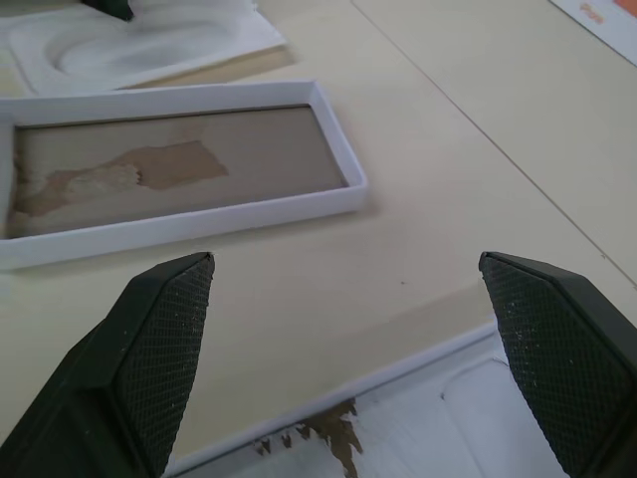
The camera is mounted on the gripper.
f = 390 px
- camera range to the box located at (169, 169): 0.217 metres
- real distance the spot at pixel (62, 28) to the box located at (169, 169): 0.157 metres
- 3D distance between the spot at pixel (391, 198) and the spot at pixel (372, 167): 0.025 metres
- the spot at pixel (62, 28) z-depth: 0.273 metres
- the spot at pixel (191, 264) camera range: 0.086 metres
